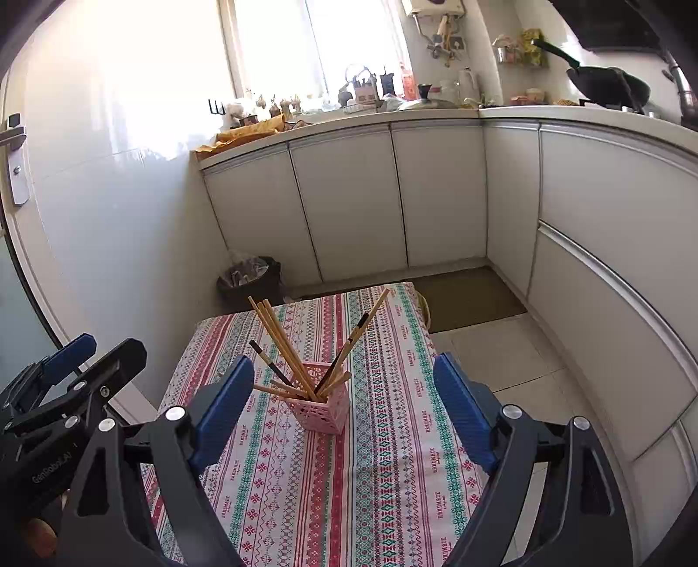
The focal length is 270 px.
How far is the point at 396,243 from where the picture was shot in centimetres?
114.2

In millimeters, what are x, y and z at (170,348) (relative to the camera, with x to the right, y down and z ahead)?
(-524, 182, 676)

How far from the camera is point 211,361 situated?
1.837 feet

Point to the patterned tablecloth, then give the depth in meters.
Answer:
(371, 457), 0.333 meters

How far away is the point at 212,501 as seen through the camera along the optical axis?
0.281 m

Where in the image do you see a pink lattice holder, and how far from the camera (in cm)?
(320, 408), 33.6 cm

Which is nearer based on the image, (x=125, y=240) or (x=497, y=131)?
(x=125, y=240)

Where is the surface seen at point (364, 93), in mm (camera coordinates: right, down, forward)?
(115, -1083, 1201)

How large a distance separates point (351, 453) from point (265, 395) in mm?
205

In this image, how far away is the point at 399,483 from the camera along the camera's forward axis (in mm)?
287

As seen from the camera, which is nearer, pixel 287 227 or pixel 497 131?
pixel 497 131

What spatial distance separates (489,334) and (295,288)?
2.861 feet

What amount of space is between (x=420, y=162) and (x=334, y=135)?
13.84 inches

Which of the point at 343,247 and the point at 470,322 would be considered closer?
the point at 470,322

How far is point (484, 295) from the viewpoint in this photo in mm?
1048

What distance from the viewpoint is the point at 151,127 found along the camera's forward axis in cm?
61.1

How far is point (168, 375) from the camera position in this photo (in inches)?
24.92

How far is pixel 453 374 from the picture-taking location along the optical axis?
0.095 m

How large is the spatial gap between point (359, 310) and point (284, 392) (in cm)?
32.6
